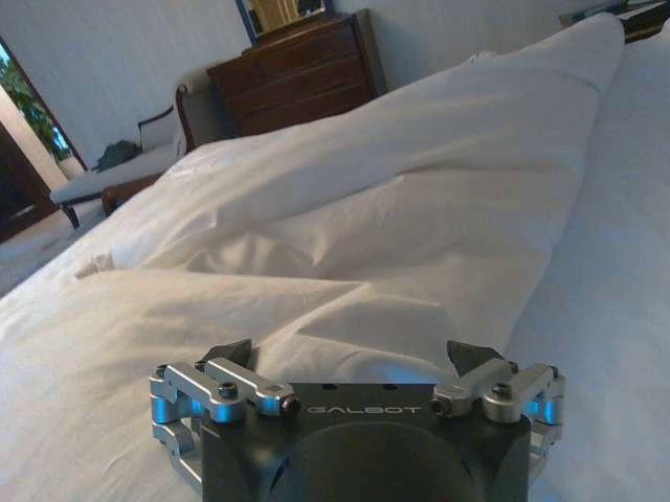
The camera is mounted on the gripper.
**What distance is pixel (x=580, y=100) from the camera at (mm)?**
694

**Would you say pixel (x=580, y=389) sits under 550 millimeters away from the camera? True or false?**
true

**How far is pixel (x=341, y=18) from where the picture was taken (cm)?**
264

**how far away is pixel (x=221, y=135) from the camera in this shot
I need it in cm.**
330

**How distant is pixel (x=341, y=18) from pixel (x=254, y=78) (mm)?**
719

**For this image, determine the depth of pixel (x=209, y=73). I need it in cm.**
295

